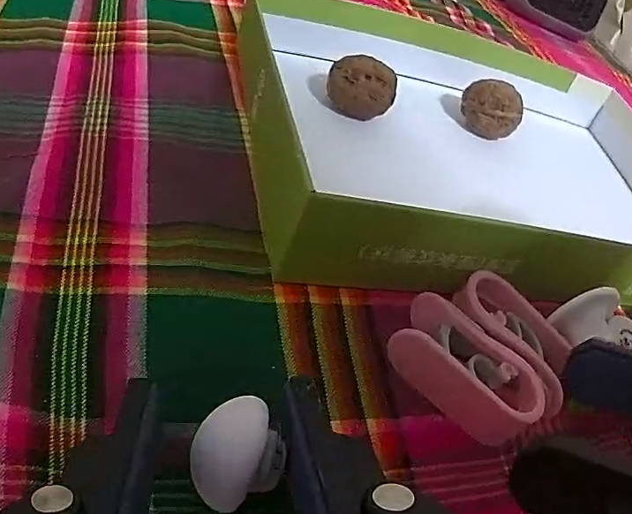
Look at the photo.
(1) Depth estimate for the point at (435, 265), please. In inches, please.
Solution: I'd say 6.5 in.
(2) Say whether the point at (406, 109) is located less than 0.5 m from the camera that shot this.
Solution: Yes
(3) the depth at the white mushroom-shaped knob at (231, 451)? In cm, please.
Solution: Close to 10.3 cm.
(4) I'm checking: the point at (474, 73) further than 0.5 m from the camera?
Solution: No
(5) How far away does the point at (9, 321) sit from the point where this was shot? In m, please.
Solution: Roughly 0.124 m from the viewpoint.
